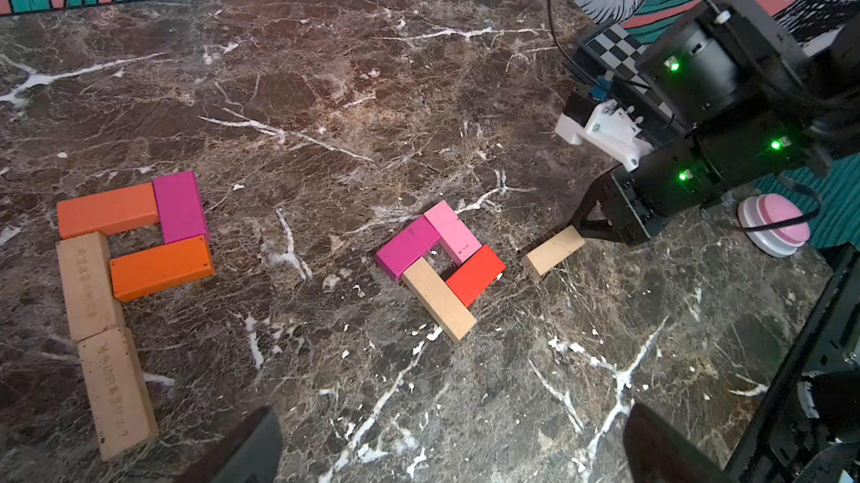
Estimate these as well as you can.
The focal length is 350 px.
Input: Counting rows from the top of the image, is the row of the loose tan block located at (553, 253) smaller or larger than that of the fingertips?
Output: The row number is smaller for the loose tan block located at (553, 253).
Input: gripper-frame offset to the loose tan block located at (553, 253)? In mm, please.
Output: Move the gripper 110 millimetres right, 106 millimetres down and 258 millimetres forward.
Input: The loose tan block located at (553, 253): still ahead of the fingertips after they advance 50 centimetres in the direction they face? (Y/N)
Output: N
